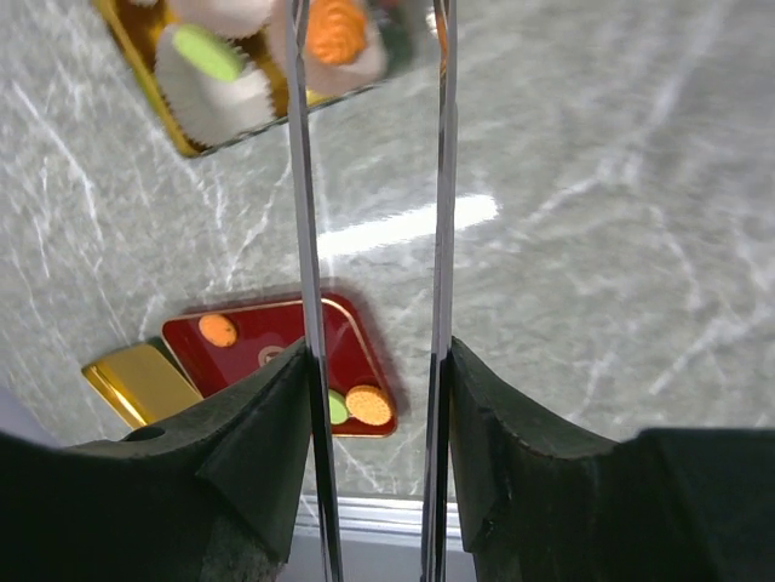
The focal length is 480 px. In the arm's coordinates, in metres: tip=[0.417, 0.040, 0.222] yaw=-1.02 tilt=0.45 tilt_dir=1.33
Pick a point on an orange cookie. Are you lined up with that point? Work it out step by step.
Orange cookie: pixel (367, 403)
Spot straight below the gripper: (492, 156)
Error right in the picture: about -0.096 m
Error up in the picture: about -0.248 m
Picture right, in the arm's axes = (cos(yaw), sin(yaw)) = (cos(-1.02), sin(-1.02)) = (0.523, -0.852)
Picture up, in the arm's axes = (-sin(yaw), cos(yaw)) = (0.852, 0.523)
Move = error right * picture right + error up * picture up = -0.096 * (0.523, -0.852) + (-0.248) * (0.852, 0.523) = (-0.262, -0.048) m
Target = tip + move = (0.417, 0.040) + (-0.262, -0.048) = (0.155, -0.008) m
Distance to move = sqrt((-0.262)^2 + (-0.048)^2) = 0.266 m
Lined up (within 0.02 m)? 0.266 >= 0.02, so no
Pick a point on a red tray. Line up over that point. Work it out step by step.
Red tray: pixel (268, 326)
Spot straight below the gripper: (492, 156)
Error right in the picture: about -0.201 m
Error up in the picture: about -0.186 m
Picture right, in the arm's axes = (cos(yaw), sin(yaw)) = (cos(-1.02), sin(-1.02)) = (0.523, -0.852)
Picture up, in the arm's axes = (-sin(yaw), cos(yaw)) = (0.852, 0.523)
Move = error right * picture right + error up * picture up = -0.201 * (0.523, -0.852) + (-0.186) * (0.852, 0.523) = (-0.264, 0.074) m
Target = tip + move = (0.417, 0.040) + (-0.264, 0.074) = (0.153, 0.114) m
Distance to move = sqrt((-0.264)^2 + 0.074^2) = 0.274 m
Lined up already (within 0.02 m)? 0.274 >= 0.02, so no
